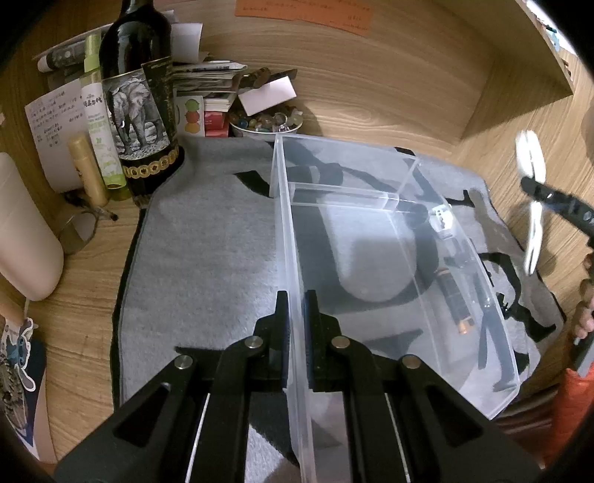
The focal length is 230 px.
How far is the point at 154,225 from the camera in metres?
0.194

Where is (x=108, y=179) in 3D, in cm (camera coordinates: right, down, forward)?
(-23.2, -7.6, 20.1)

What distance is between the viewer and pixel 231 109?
0.268 metres

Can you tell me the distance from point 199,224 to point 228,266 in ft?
0.187

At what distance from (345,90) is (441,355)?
408 millimetres

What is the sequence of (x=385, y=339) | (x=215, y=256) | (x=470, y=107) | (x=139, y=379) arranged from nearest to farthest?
1. (x=139, y=379)
2. (x=385, y=339)
3. (x=215, y=256)
4. (x=470, y=107)

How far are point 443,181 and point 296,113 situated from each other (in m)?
0.298

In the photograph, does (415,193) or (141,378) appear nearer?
(141,378)

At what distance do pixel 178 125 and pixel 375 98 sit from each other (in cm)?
33.4

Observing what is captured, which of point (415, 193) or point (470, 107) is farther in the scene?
point (470, 107)

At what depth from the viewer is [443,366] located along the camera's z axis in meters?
0.161

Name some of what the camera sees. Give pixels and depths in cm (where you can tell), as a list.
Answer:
- green tube (98, 112)
- grey mat (208, 253): 19.5 cm
- battery (455, 301)
- clear plastic bin (405, 175)
- white plug adapter (442, 219): 18.6 cm
- elephant label (139, 100): 12.9 cm

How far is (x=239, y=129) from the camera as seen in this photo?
268 millimetres

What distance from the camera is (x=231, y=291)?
17.9cm

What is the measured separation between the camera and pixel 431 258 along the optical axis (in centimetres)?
20.3

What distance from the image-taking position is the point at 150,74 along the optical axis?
4.70 inches

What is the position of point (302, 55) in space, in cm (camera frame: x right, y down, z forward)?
(0.8, -29.1, 27.1)

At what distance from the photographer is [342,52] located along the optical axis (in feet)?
0.885
